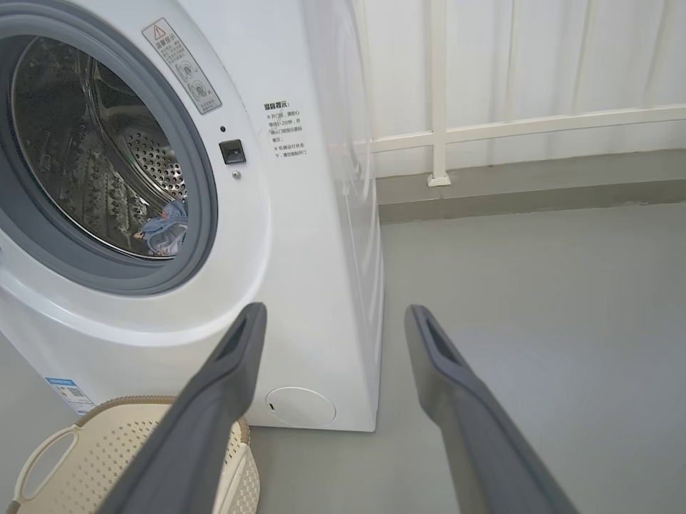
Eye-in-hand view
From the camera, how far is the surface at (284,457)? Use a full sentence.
The depth of the surface at (284,457) is 53.1 centimeters.
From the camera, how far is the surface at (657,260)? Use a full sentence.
The depth of the surface at (657,260) is 81.2 centimeters.
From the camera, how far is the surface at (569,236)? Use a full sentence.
The depth of the surface at (569,236) is 95.9 centimeters.
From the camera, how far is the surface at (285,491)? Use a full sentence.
The depth of the surface at (285,491) is 48.8 centimeters.
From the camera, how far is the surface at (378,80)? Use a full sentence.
The depth of the surface at (378,80) is 104.1 centimeters.
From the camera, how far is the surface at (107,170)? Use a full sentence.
The depth of the surface at (107,170) is 64.3 centimeters.
